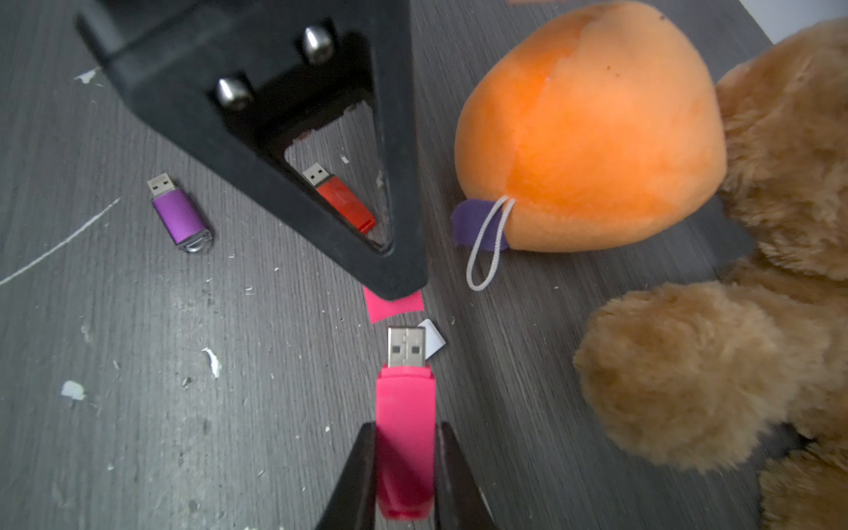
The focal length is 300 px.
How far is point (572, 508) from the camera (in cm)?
14.5
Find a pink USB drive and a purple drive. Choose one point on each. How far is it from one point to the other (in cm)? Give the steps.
Pink USB drive: at (407, 381), depth ≈ 8.7 cm
Purple drive: at (190, 232), depth ≈ 16.4 cm
Offset across the image ≈ 13.0 cm
Depth offset = 16.4 - 8.7 = 7.7 cm
Straight-line distance = √(offset across the image² + depth offset²) = √(13.0² + 7.7²) = 15.1 cm
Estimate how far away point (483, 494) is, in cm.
14.2
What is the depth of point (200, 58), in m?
0.060
